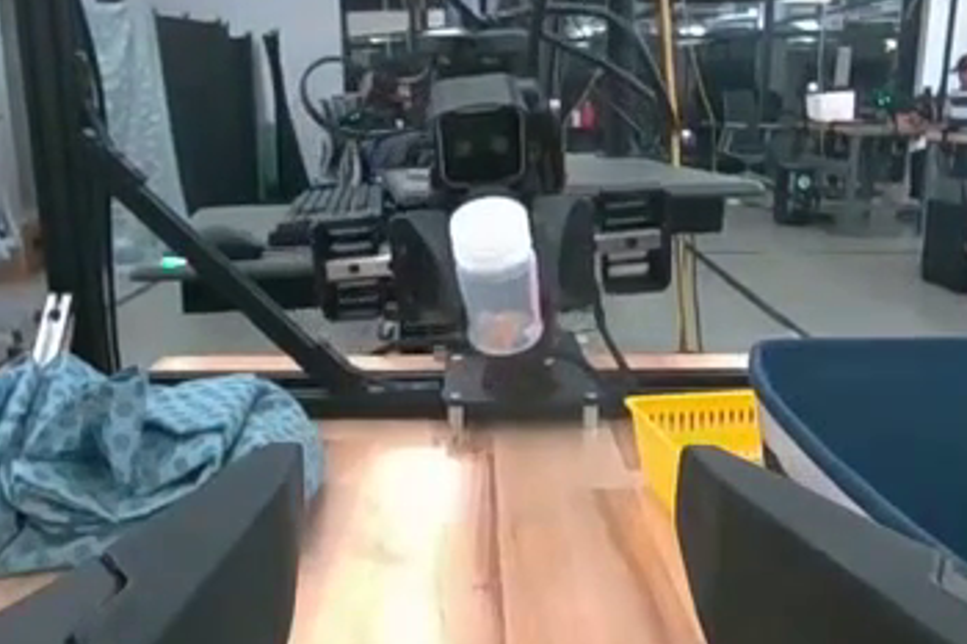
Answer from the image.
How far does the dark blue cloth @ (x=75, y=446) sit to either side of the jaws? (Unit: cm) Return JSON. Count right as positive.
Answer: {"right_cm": -20.5}
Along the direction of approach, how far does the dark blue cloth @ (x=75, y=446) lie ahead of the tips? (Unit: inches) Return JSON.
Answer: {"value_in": 13.8}
